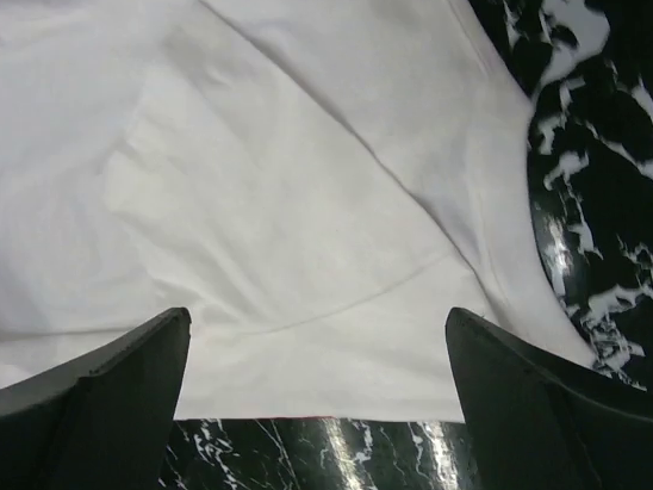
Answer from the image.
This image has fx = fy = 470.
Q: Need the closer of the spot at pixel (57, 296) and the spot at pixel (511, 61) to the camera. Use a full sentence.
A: Looking at the spot at pixel (57, 296) and the spot at pixel (511, 61), what sits nearer the lens is the spot at pixel (511, 61).
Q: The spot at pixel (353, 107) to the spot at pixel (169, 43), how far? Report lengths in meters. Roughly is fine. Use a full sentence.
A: Between the spot at pixel (353, 107) and the spot at pixel (169, 43), the distance is 0.12 metres.
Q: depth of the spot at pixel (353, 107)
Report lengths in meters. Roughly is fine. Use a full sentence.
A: The estimated depth of the spot at pixel (353, 107) from the camera is 0.26 metres.
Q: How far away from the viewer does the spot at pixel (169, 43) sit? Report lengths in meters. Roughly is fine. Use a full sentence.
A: The range from the camera to the spot at pixel (169, 43) is 0.29 metres.
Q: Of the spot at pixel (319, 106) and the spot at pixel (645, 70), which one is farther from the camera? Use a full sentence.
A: Of the spot at pixel (645, 70) and the spot at pixel (319, 106), the camera is farther from the spot at pixel (319, 106).
